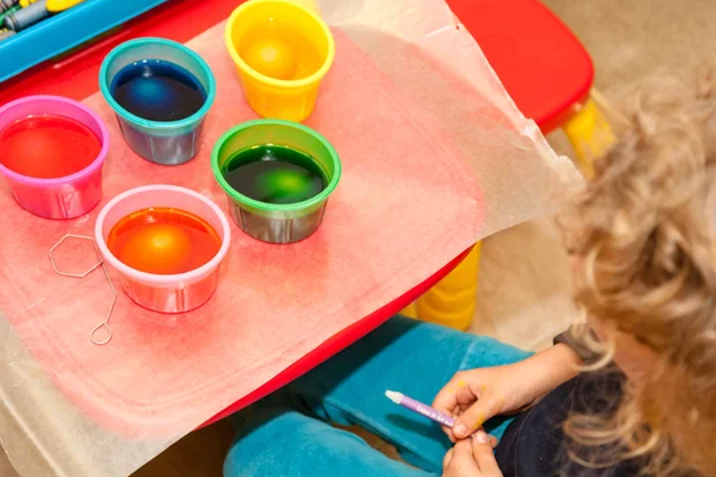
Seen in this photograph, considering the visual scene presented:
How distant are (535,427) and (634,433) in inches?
4.3

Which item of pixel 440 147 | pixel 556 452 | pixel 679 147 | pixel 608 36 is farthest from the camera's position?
pixel 608 36

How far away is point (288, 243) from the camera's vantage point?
28.4 inches

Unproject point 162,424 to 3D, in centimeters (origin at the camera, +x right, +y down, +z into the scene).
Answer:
(-14, 13, 63)

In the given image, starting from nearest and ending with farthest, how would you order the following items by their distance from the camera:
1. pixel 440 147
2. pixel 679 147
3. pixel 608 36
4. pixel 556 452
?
pixel 679 147 → pixel 556 452 → pixel 440 147 → pixel 608 36

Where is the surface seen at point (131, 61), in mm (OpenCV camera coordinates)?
(-193, -151, 747)

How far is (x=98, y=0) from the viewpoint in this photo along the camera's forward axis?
0.75 metres

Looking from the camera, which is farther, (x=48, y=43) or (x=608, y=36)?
(x=608, y=36)

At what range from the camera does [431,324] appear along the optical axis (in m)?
0.88

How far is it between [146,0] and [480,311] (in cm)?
70

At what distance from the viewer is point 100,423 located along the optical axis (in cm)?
63

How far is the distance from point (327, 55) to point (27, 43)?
253mm

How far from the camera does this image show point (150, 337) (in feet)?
2.18

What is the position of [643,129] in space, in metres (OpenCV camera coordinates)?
(0.17, -0.06, 0.51)

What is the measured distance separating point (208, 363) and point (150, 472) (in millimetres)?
518

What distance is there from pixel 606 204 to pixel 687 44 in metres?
1.25

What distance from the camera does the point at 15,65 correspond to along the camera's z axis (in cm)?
74

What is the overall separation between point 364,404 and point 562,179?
11.2 inches

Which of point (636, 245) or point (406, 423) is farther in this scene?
point (406, 423)

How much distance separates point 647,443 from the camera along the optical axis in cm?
58

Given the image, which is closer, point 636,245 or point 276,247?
point 636,245

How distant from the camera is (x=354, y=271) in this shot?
0.72m

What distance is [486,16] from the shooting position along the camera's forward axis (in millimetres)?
1061
